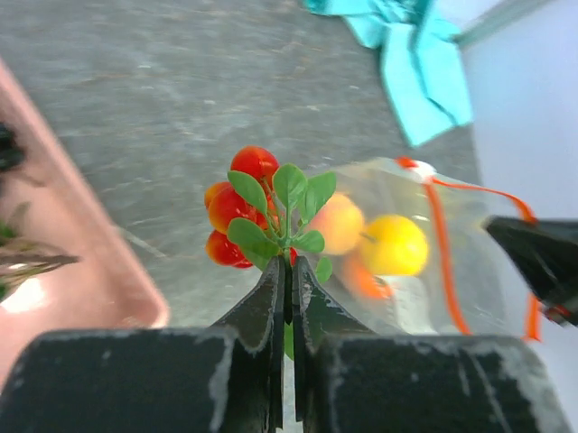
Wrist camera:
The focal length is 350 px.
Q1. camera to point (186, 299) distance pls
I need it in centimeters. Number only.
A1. 37.8

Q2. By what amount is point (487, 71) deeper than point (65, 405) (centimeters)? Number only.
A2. 77.3

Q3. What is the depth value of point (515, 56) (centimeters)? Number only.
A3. 75.7

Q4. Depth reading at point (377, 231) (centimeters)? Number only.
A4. 41.6

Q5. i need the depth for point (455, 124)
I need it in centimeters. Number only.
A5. 74.8

